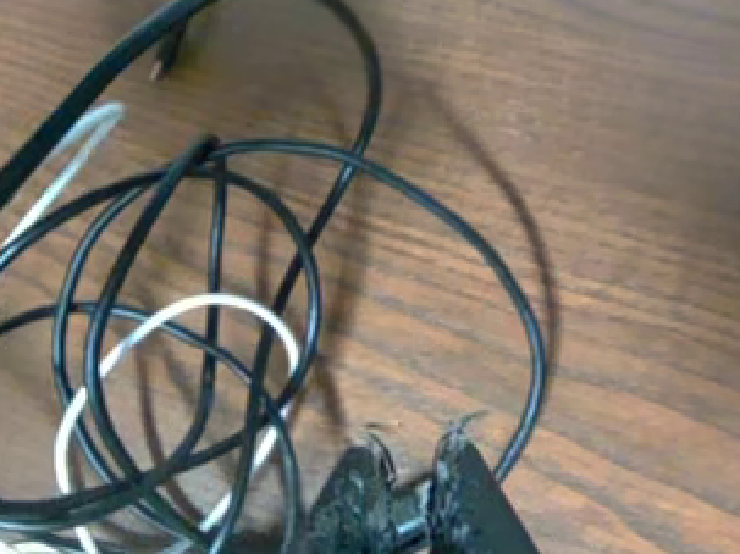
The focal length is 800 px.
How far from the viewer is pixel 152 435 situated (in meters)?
0.310

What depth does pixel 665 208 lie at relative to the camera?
0.299 m

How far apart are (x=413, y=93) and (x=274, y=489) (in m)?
0.166

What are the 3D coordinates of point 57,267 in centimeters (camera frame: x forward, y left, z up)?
(33.5, 13.0, 0.4)

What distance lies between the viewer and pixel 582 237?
30.1 centimetres

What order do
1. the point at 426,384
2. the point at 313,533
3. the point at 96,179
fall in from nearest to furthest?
the point at 313,533 < the point at 426,384 < the point at 96,179

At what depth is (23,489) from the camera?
0.314m

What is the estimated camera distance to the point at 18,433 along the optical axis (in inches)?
12.58

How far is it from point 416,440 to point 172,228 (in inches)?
5.23

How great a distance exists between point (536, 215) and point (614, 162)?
0.124 ft

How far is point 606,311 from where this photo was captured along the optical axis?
293 millimetres

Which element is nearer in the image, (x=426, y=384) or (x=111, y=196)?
(x=426, y=384)

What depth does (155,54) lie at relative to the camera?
0.354 metres

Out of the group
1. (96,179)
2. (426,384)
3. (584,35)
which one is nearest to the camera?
(426,384)

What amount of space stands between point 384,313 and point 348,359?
2.3 centimetres

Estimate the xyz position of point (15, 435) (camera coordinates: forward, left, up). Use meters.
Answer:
(0.319, 0.140, -0.062)

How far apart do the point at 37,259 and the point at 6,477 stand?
8.8cm

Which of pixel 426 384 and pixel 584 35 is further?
pixel 584 35

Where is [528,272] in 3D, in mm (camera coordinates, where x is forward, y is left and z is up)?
(301, -61, 2)

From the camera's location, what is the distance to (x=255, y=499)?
298mm

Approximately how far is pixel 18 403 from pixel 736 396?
0.274m

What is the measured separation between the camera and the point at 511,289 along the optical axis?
0.299 metres
